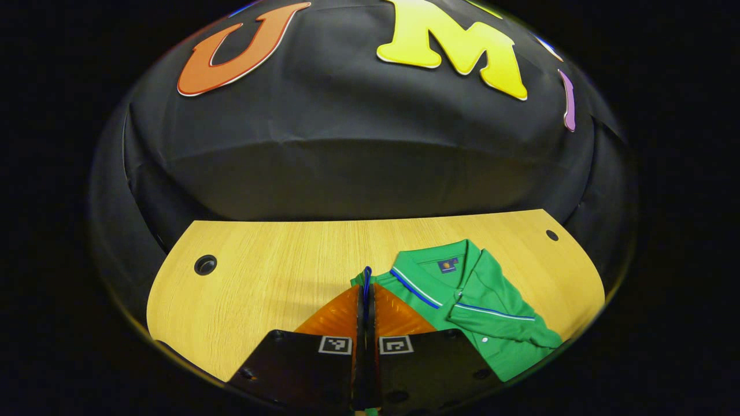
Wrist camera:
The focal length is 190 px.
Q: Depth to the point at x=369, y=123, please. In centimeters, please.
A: About 25 centimeters.
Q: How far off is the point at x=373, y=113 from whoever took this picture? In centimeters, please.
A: About 24 centimeters.
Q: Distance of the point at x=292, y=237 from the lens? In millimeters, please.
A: About 310 millimeters.
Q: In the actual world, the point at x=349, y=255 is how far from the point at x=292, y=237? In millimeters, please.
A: About 112 millimeters.
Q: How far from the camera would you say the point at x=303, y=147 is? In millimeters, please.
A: About 260 millimeters.
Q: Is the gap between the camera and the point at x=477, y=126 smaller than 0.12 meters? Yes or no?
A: No.
